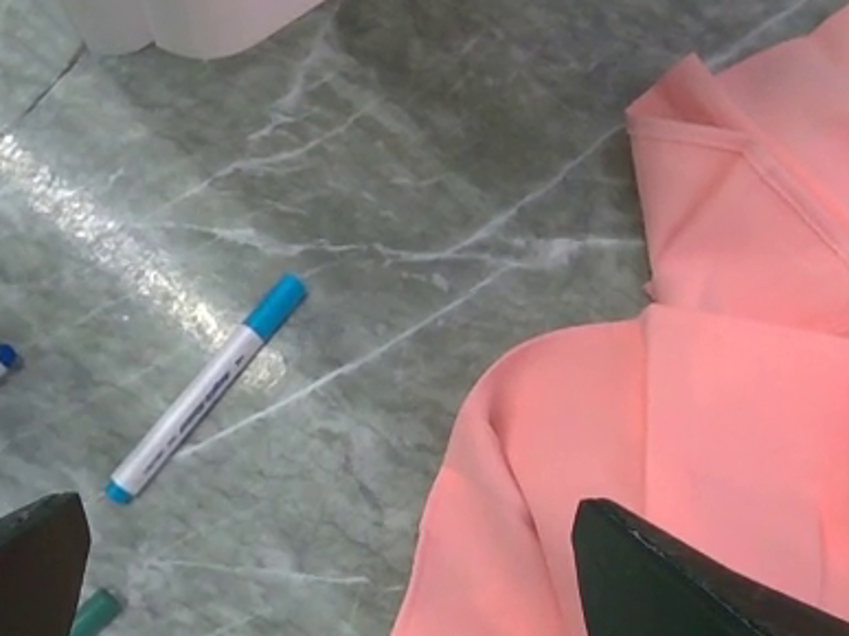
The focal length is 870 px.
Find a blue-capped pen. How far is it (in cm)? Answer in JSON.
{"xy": [207, 387], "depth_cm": 36.8}
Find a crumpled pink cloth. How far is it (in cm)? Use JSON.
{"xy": [777, 395], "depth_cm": 34.0}
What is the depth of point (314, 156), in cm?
39.4
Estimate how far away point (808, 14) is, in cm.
40.6
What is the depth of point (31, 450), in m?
0.373
